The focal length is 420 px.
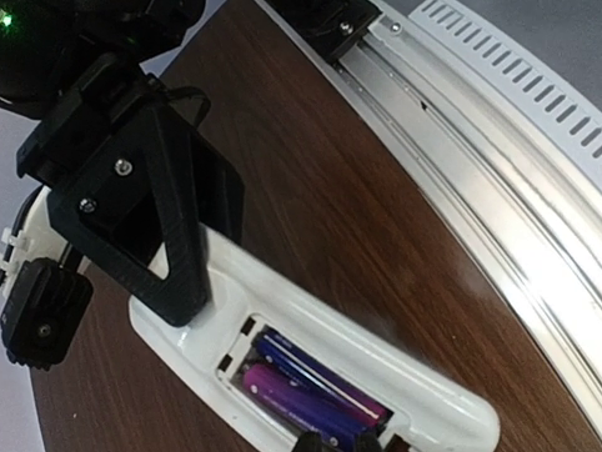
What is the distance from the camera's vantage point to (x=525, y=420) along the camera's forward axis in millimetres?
205

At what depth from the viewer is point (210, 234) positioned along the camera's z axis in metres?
0.141

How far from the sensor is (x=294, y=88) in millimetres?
382

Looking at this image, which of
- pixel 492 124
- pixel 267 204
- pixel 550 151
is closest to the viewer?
pixel 550 151

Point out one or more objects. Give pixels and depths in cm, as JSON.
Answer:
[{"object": "remote control", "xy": [429, 405], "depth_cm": 9.5}]

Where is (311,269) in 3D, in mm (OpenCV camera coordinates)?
(8, 33, 320)

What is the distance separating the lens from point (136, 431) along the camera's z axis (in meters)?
0.407

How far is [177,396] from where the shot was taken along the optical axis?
0.377 metres

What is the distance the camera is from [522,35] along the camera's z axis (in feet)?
0.846

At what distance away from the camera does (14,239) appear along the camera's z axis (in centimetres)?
17.2

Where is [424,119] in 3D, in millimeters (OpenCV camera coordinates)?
(89, -79, 293)

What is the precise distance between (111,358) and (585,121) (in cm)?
52.8

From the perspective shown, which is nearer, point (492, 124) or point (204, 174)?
point (204, 174)

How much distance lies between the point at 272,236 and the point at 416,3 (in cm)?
23.8

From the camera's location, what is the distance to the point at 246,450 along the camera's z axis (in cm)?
31.6

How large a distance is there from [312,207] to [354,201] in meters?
0.037

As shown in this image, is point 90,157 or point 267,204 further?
point 267,204

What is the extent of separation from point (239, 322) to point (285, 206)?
9.17 inches
